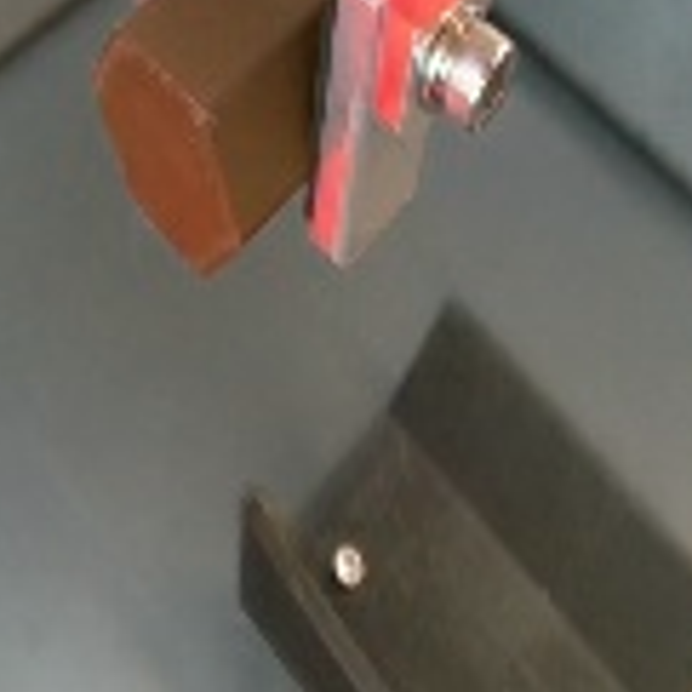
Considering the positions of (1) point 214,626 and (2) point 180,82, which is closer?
(2) point 180,82

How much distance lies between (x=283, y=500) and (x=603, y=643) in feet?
0.372

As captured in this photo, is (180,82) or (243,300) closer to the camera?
(180,82)

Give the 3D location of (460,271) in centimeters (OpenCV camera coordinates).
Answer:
(4.5, -2.3, 37.4)

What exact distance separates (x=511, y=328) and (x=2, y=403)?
20.0cm

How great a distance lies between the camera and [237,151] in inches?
4.95

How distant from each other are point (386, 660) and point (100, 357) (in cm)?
13.6

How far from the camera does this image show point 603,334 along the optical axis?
371 mm

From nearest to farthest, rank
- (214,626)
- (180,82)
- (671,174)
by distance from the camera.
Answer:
1. (180,82)
2. (214,626)
3. (671,174)

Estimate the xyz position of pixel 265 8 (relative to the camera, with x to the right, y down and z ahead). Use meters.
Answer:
(-0.012, -0.037, 0.128)

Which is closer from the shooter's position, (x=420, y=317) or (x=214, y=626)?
(x=214, y=626)

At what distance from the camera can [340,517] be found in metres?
0.323

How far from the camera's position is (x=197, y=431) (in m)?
0.335

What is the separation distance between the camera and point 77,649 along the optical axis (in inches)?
11.89

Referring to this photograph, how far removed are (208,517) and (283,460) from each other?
0.106ft

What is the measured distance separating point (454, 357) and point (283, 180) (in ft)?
0.644

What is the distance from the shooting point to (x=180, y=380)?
342 millimetres

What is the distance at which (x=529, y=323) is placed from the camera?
1.211ft

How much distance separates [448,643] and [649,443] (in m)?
0.102

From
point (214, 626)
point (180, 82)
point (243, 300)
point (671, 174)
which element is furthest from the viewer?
point (671, 174)

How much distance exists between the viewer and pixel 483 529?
32.9 cm

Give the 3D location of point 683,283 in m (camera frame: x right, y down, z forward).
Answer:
(0.135, -0.020, 0.385)

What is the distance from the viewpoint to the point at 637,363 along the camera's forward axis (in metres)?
0.368
